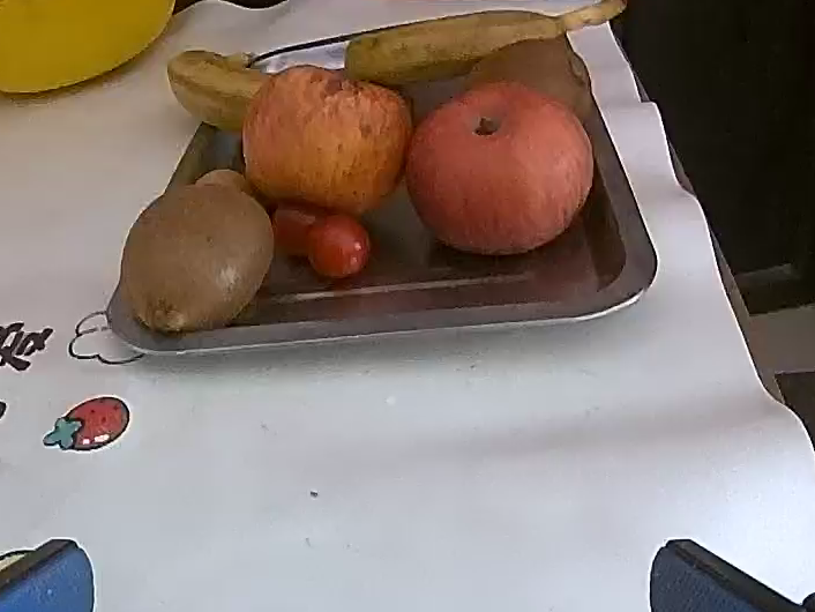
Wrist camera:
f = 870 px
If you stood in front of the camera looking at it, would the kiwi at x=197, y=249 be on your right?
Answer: Yes
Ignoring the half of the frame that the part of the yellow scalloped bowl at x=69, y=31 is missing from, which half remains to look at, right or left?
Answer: Left
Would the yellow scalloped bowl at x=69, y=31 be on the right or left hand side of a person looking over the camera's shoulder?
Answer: Left
